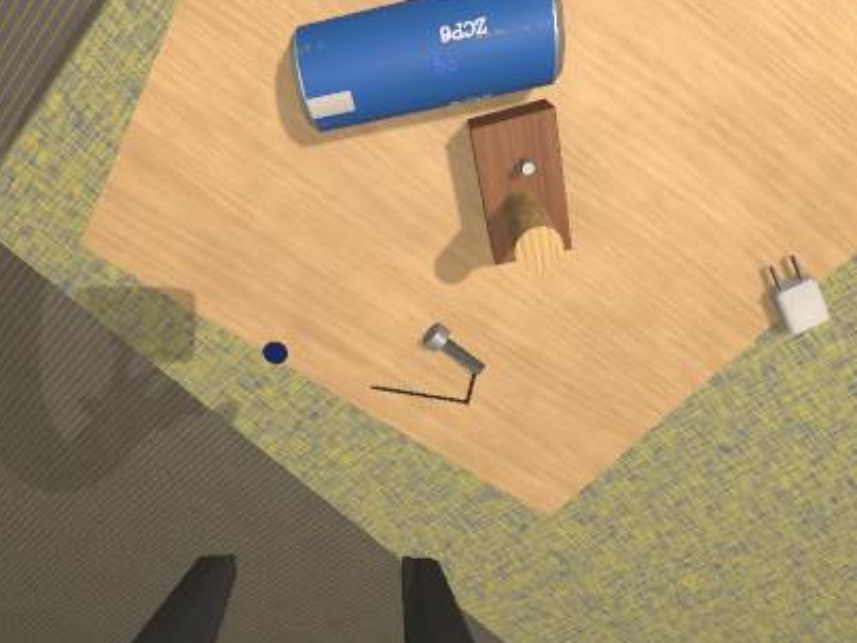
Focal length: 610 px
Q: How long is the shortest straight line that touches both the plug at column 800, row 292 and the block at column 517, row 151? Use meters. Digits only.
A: 0.131
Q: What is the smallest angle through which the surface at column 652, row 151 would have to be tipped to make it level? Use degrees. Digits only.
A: 0
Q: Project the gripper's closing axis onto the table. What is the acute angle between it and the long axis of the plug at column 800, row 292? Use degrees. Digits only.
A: 55
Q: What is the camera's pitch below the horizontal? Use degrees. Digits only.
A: 64
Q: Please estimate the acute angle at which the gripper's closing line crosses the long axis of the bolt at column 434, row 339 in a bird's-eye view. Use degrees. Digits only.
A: 37
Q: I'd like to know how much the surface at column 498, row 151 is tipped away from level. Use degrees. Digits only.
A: 0
